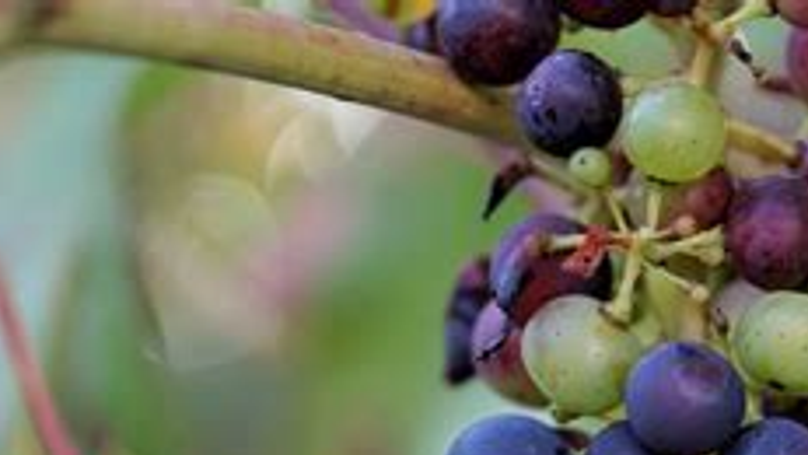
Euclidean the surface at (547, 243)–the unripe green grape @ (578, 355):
1.3 centimeters
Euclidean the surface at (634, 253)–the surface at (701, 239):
0.8 centimeters
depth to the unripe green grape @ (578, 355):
37.7 centimeters
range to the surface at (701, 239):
38.3 centimeters
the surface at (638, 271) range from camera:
38.1 centimeters
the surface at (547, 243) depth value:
38.2 centimeters
